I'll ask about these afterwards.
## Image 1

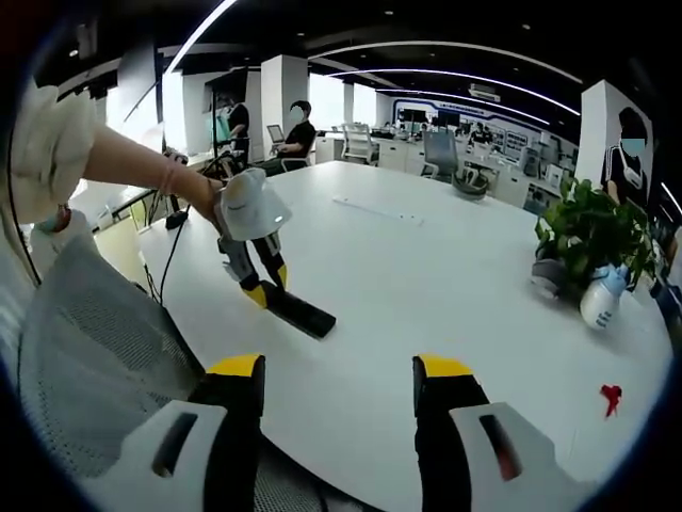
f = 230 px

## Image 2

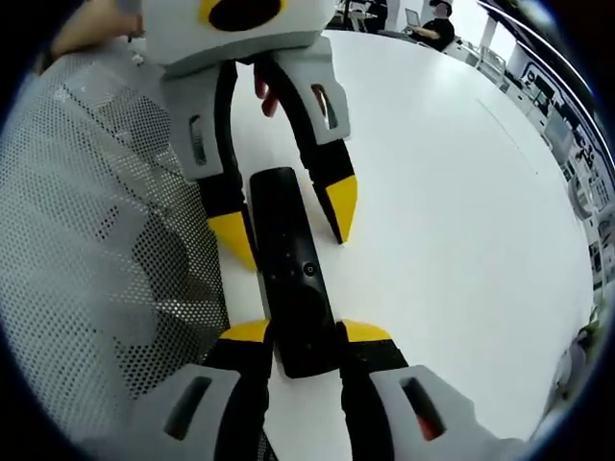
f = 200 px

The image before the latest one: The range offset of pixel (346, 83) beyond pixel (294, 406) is 14.8 ft.
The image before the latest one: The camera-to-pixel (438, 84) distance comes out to 13.6 ft.
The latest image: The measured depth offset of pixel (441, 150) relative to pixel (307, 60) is 0.4 ft.
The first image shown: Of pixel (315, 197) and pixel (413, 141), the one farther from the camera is pixel (413, 141).
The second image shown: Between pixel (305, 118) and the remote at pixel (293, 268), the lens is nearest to pixel (305, 118).
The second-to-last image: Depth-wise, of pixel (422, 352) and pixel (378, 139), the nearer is pixel (422, 352).
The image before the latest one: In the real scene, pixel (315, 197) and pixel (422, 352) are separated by 2.0 ft, point to point.
